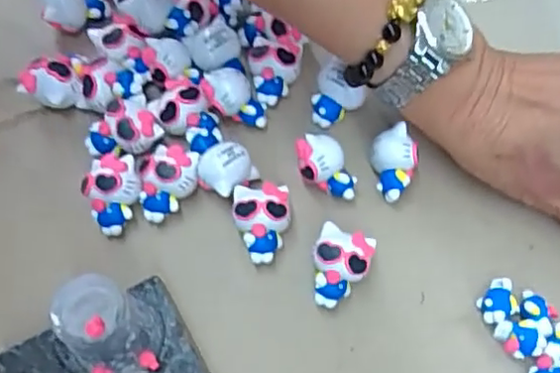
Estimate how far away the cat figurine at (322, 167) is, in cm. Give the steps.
Edge pixels: (308, 133), (339, 198)
Physical span ≈ 3.4 cm
Span in pixels = sqrt((339 - 308)^2 + (198 - 133)^2) = 72 px
Focal length ≈ 620 px
Depth = focal length * physical span / span in pixels = 620 * 3.4 / 72 = 29.3 cm
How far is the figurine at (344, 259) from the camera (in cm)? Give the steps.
Edge pixels: (356, 231), (329, 309)
Physical span ≈ 3.7 cm
Span in pixels = sqrt((356 - 329)^2 + (309 - 231)^2) = 83 px
Depth = focal length * physical span / span in pixels = 620 * 3.7 / 83 = 27.6 cm
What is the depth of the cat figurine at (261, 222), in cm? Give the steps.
Edge pixels: (260, 180), (260, 265)
Physical span ≈ 3.9 cm
Span in pixels = 265 - 180 = 85 px
Depth = focal length * physical span / span in pixels = 620 * 3.9 / 85 = 28.4 cm
